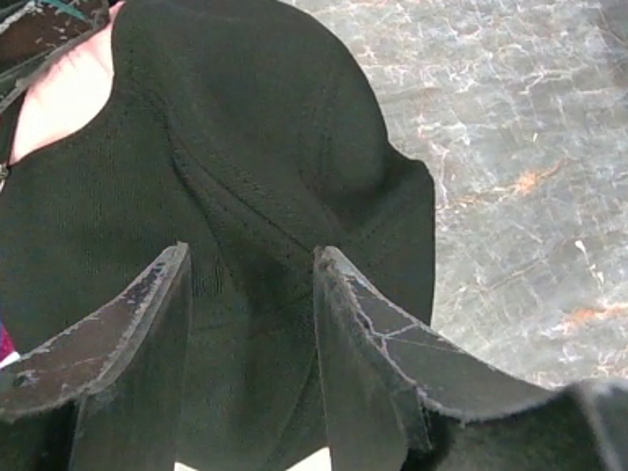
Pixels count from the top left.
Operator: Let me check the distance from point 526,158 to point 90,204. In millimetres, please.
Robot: 363
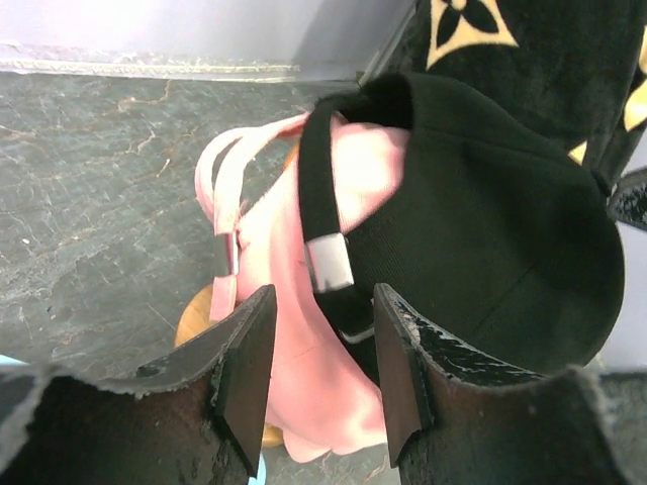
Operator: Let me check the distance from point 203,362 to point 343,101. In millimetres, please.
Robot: 156
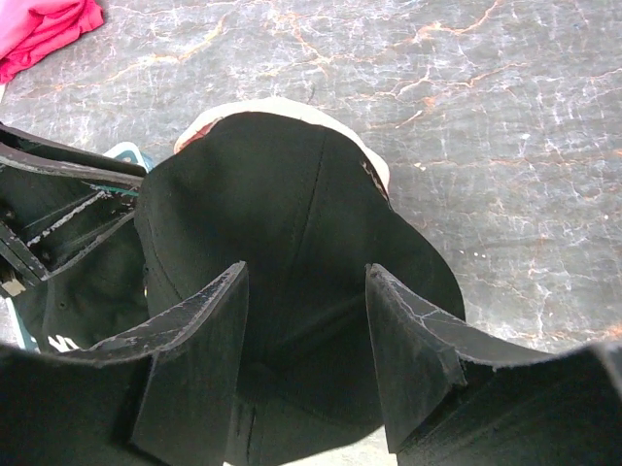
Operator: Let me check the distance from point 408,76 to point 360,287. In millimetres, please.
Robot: 329
